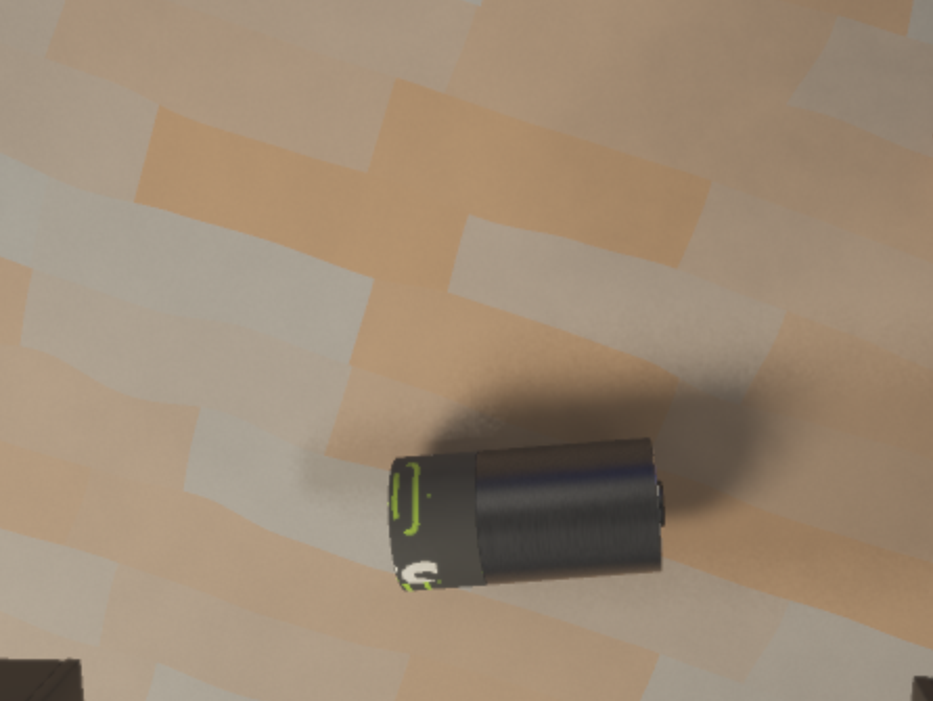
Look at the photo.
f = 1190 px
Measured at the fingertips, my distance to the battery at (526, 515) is 64 millimetres.
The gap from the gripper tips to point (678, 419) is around 95 millimetres.
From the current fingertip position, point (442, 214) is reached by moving 16 millimetres left, 54 millimetres up and 90 millimetres forward.
